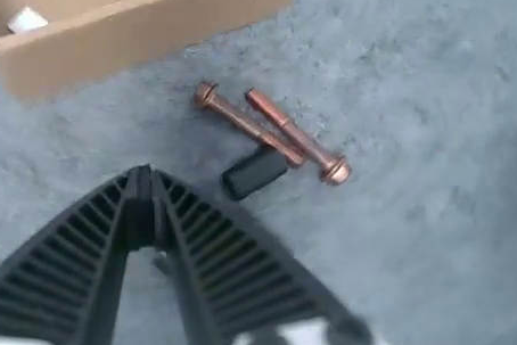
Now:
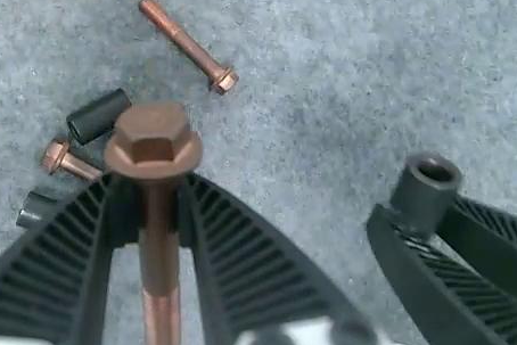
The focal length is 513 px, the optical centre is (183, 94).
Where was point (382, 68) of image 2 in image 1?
[503, 156]
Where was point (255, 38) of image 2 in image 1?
[364, 126]
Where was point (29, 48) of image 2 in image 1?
[144, 141]
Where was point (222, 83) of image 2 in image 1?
[335, 175]
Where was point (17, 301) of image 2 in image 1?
on the gripper
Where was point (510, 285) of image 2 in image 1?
out of view
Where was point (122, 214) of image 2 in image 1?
on the gripper
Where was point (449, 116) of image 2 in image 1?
out of view
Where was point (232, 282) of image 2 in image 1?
on the gripper
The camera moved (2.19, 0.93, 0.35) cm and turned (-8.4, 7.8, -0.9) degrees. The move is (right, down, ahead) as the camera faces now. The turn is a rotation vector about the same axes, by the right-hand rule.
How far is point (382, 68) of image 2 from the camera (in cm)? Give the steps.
Same point in image 1: (503, 156)
Lens distortion: small
Corrected for the turn = (503, 156) rotated by (8.4, -7.8, 0.9) degrees = (411, 83)
Parallax in x = 411 - 382 = 29 px
Pixels from centre = 411 - 183 = 228 px
Depth = (focal length * move right - pixels from centre * move ahead) / parallax = (513 * 2.19 - 228 * 0.35) / 29 = (1123.47 - 79.8) / 29 = 1043.67 / 29 = 36.0 cm
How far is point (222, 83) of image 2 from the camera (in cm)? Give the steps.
Same point in image 1: (335, 175)
Lens distortion: small
Corrected for the turn = (335, 175) rotated by (8.4, -7.8, 0.9) degrees = (259, 99)
Parallax in x = 259 - 222 = 37 px
Pixels from centre = 259 - 183 = 76 px
Depth = (focal length * move right - pixels from centre * move ahead) / parallax = (513 * 2.19 - 76 * 0.35) / 37 = (1123.47 - 26.6) / 37 = 1096.87 / 37 = 29.6 cm
